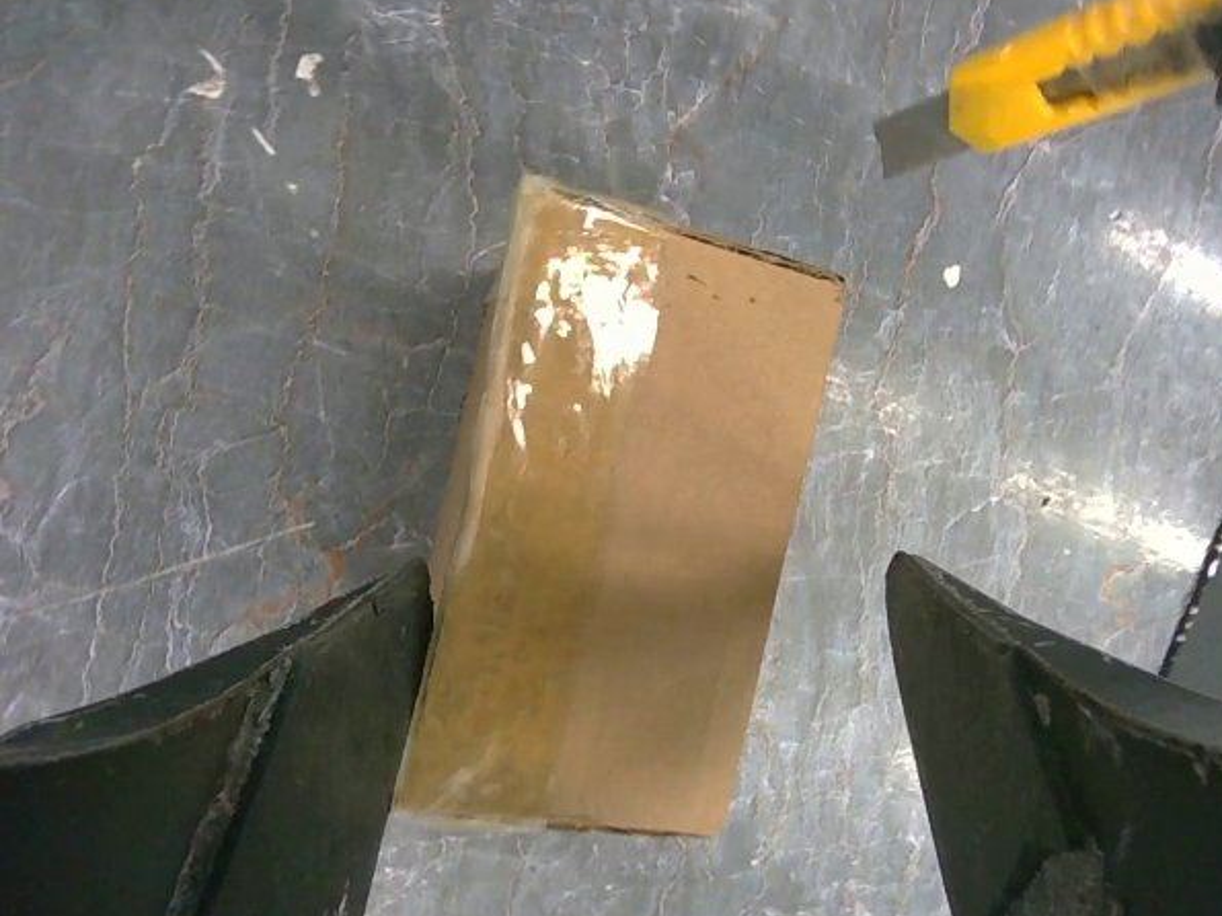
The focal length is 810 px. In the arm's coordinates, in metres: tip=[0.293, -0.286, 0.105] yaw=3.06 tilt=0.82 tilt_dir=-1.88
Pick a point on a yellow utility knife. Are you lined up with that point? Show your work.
Yellow utility knife: at (1134, 48)
Where the gripper would land if lowered vertically: (657, 581)
Offset right in the picture ≈ 0.074 m
Offset up in the picture ≈ 0.089 m
Picture right, in the arm's axes = (cos(yaw), sin(yaw)) = (cos(3.06), sin(3.06)) = (-0.997, 0.082)
Picture up, in the arm's axes = (-sin(yaw), cos(yaw)) = (-0.082, -0.997)
Move = offset right × picture right + offset up × picture up = 0.074 × (-0.997, 0.082) + 0.089 × (-0.082, -0.997) = (-0.081, -0.083) m
New position = tip + move = (0.293, -0.286) + (-0.081, -0.083) = (0.212, -0.369) m
Length of the move = √((-0.081)² + (-0.083)²) = 0.116 m
Lined up (within 0.02 m)? 0.116 ≥ 0.02, so no
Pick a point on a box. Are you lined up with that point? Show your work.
Box: at (654, 360)
Where the gripper would land if lowered vertically: (657, 581)
Offset right in the picture ≈ -0.001 m
Offset up in the picture ≈ 0.040 m
Picture right, in the arm's axes = (cos(yaw), sin(yaw)) = (cos(3.06), sin(3.06)) = (-0.997, 0.082)
Picture up, in the arm's axes = (-sin(yaw), cos(yaw)) = (-0.082, -0.997)
Move = offset right × picture right + offset up × picture up = -0.001 × (-0.997, 0.082) + 0.040 × (-0.082, -0.997) = (-0.002, -0.040) m
New position = tip + move = (0.293, -0.286) + (-0.002, -0.040) = (0.291, -0.326) m
Length of the move = √((-0.002)² + (-0.040)²) = 0.040 m
Lined up (within 0.02 m)? 0.040 ≥ 0.02, so no
